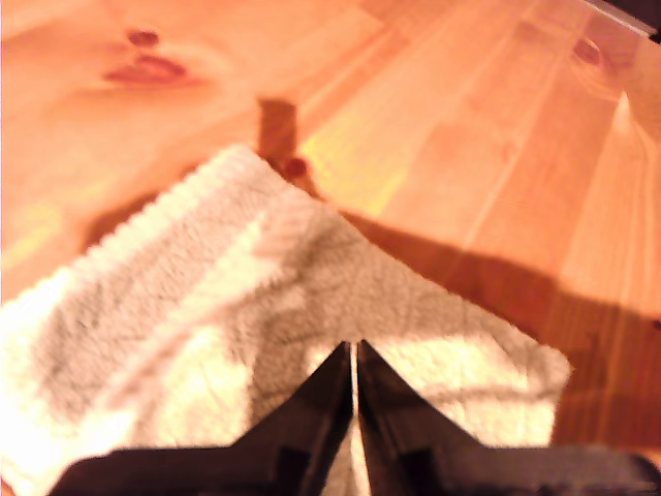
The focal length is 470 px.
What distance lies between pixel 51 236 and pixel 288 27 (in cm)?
19.0

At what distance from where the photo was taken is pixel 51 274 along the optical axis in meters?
0.166

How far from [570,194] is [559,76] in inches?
4.76

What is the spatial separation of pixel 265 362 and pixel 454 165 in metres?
0.153

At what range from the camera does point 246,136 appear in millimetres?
227

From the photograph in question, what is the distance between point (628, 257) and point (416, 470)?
0.763 ft

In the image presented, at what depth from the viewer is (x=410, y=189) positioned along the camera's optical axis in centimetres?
23.5

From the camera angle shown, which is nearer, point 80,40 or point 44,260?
point 44,260

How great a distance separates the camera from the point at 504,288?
214 mm

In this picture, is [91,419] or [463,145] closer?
[91,419]

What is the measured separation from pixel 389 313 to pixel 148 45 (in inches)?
7.40

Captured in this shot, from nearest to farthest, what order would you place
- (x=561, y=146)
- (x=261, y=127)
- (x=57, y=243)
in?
(x=57, y=243) < (x=261, y=127) < (x=561, y=146)

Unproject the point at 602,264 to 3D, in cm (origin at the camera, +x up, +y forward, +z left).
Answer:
(-0.4, 24.0, -13.3)

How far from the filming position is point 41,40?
0.745 feet

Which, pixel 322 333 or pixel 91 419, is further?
pixel 322 333

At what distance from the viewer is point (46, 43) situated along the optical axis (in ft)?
0.743

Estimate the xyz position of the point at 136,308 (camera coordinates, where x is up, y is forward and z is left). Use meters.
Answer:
(-0.018, 0.162, 0.071)

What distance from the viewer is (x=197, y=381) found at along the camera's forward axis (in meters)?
0.154

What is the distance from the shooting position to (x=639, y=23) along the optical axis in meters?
0.421

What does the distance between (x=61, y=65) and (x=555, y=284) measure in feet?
0.840

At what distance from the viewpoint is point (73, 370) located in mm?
144

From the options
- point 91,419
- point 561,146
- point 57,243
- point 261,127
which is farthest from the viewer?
point 561,146

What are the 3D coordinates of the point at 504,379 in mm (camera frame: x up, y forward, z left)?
(-47, 179, -62)
